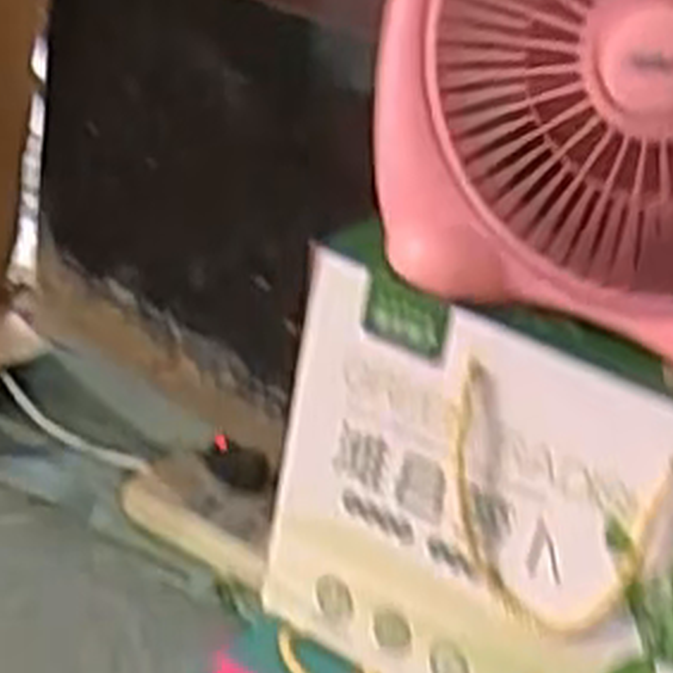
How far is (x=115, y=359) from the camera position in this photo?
1.403 metres

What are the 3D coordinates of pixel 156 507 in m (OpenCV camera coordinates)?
(-0.154, 0.145, 1.195)

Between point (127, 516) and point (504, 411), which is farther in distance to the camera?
point (127, 516)

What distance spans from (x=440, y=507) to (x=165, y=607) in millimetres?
397

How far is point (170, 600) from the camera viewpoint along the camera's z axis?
1164 mm

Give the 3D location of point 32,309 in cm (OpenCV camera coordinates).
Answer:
(-31.8, -2.9, 145.6)

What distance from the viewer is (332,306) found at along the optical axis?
0.824m

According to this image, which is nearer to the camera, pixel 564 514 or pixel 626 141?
pixel 626 141

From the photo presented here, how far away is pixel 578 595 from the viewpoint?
2.569ft

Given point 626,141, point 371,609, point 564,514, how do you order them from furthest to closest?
point 371,609, point 564,514, point 626,141

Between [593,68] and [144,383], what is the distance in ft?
2.581

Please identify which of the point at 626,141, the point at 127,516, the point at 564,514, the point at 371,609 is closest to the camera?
the point at 626,141

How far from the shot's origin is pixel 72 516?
1227 mm

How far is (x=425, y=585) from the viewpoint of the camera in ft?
2.836

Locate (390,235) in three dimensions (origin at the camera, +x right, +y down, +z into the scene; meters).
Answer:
(0.031, -0.059, 0.809)

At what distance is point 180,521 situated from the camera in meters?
1.174

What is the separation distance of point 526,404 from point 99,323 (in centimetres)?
71.7

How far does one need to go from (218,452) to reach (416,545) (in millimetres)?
431

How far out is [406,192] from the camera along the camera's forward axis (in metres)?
0.802

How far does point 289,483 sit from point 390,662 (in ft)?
0.421

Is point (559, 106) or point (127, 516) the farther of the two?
point (127, 516)

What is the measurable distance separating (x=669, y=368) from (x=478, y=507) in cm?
14.6

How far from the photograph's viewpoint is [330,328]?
834 millimetres
